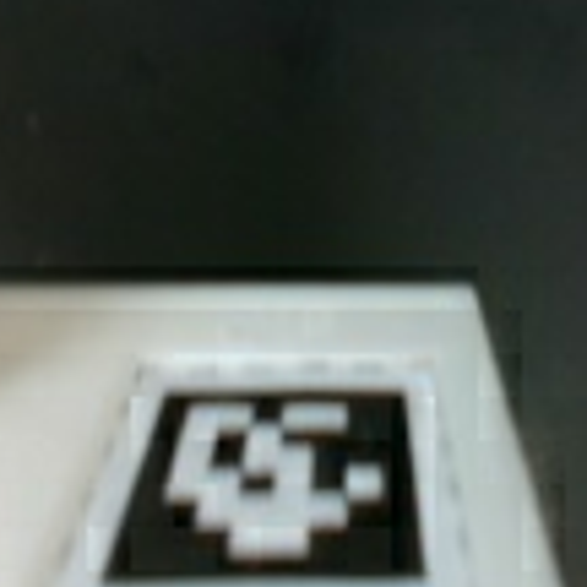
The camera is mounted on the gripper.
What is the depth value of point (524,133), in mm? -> 122 millimeters
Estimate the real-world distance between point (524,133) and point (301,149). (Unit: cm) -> 3.3 centimeters
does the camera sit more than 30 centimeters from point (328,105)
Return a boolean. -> false
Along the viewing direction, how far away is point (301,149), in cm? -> 12.6 centimeters
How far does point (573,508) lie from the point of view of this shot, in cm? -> 13.5 centimeters
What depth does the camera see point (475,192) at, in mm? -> 124 millimeters
